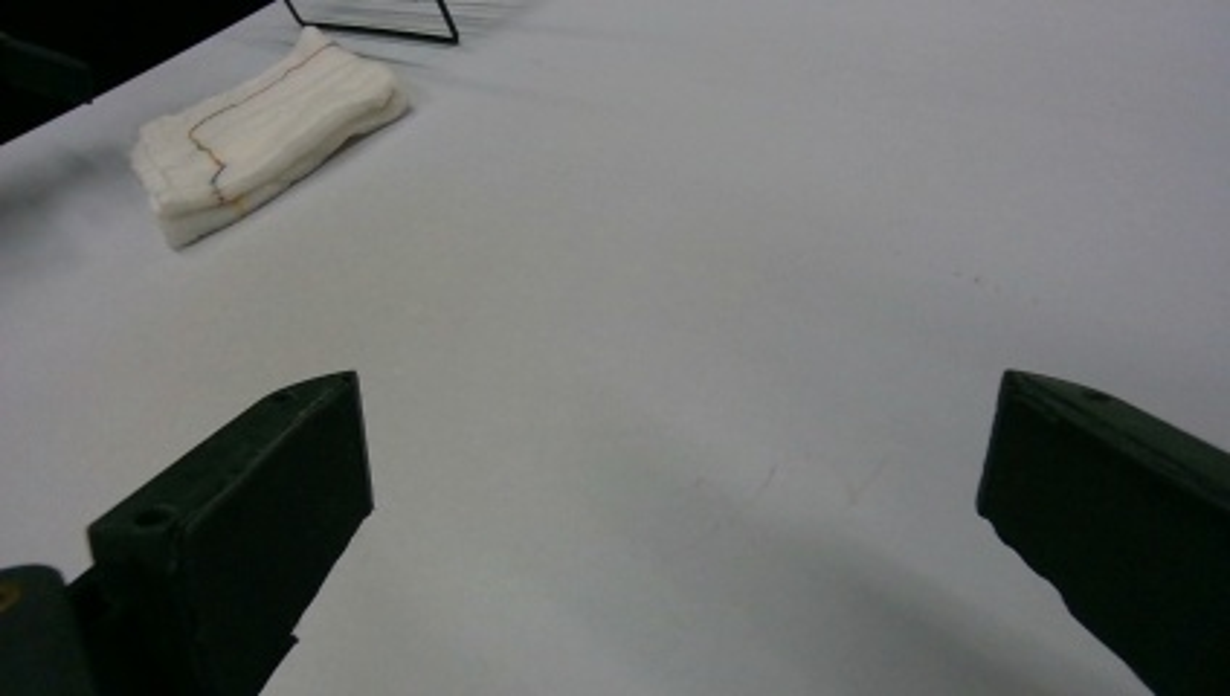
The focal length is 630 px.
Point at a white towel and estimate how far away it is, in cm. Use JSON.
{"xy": [224, 152], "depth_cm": 31.6}
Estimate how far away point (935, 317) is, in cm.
16.6
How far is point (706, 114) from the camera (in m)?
0.259
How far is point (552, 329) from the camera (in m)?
0.199
